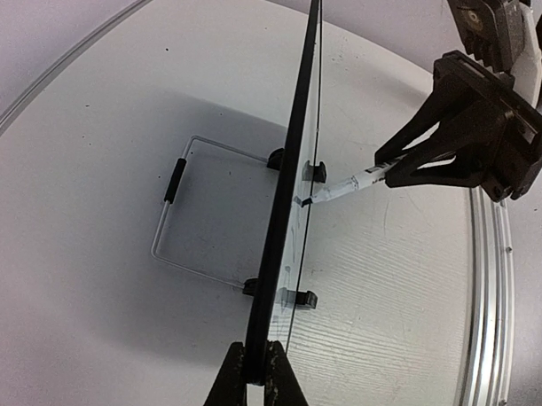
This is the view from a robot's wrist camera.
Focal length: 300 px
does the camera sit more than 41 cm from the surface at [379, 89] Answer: yes
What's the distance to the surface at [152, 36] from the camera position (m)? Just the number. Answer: 0.456
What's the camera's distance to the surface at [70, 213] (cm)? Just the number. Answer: 28.5
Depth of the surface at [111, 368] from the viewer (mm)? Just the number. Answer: 226
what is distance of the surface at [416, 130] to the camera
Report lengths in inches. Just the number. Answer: 6.8
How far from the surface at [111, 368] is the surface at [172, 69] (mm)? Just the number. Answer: 414
